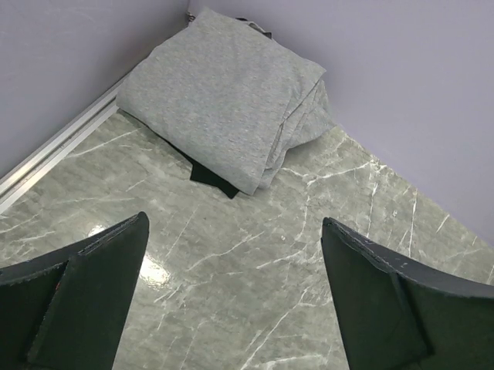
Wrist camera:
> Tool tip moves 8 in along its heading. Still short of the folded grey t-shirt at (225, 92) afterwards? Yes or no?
yes
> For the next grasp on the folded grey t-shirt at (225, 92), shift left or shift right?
Left, as far as I can tell.
